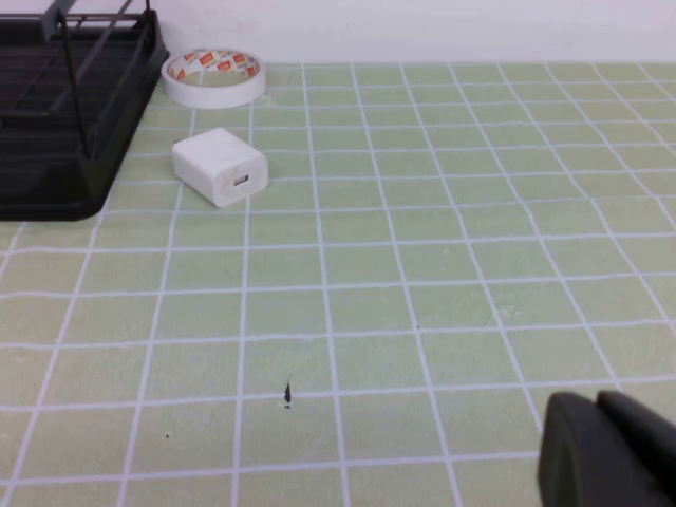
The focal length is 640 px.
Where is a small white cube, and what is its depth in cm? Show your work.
Pixel: (214, 161)
Edge pixels: (186, 139), (255, 191)
Apparent span = sqrt((255 - 186)^2 + (191 - 139)^2) = 86 px
Real span ≈ 6.3 cm
Distance from the camera = focal length * real span / apparent span = 640 * 6.3 / 86 = 46.9 cm
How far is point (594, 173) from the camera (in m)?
0.50
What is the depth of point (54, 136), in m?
0.45
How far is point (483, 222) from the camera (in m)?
0.44
